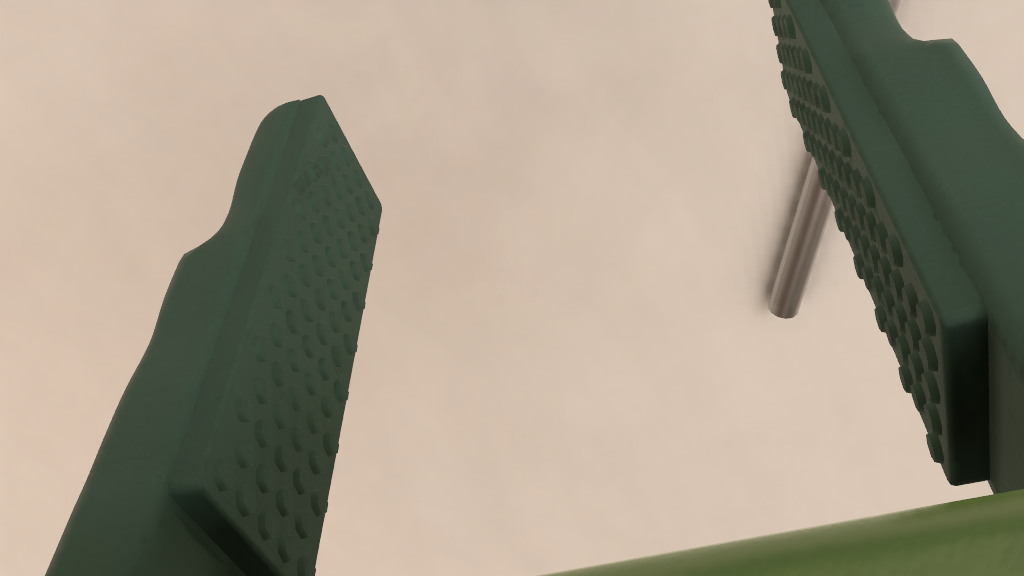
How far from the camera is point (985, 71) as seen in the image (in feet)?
0.86

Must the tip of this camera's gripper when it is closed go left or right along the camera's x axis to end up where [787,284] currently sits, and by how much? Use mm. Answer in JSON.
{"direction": "right", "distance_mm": 83}

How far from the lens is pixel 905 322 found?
85 millimetres

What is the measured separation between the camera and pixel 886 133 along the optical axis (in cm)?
8.8

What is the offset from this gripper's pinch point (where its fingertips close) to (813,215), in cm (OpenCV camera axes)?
(8.5, 1.1, 14.3)

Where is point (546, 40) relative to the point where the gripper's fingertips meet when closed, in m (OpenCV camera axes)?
(0.003, -0.035, 0.116)

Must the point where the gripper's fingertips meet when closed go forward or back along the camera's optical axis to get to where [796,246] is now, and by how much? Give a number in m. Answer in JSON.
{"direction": "forward", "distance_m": 0.152}

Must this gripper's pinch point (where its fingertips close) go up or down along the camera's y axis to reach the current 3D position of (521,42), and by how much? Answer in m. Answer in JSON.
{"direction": "up", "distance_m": 0.034}

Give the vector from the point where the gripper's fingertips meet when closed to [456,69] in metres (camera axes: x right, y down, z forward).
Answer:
(-0.022, -0.028, 0.123)

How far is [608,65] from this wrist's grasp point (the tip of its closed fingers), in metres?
0.13

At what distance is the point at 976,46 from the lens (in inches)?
10.18

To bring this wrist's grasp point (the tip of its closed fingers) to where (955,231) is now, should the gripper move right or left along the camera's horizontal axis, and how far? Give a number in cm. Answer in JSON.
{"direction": "right", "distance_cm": 2.9}

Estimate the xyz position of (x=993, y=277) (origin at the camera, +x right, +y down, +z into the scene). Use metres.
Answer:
(0.036, -0.001, 0.071)

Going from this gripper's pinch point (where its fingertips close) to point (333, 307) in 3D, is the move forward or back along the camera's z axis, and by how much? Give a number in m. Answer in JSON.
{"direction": "back", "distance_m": 0.020}

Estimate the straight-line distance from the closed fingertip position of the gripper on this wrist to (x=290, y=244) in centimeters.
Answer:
5.2

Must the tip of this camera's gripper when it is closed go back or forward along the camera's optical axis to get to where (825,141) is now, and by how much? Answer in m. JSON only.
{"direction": "back", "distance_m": 0.034}

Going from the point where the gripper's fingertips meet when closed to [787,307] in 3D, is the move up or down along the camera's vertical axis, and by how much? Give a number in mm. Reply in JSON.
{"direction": "down", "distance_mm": 39}

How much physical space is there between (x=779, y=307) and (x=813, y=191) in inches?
1.83
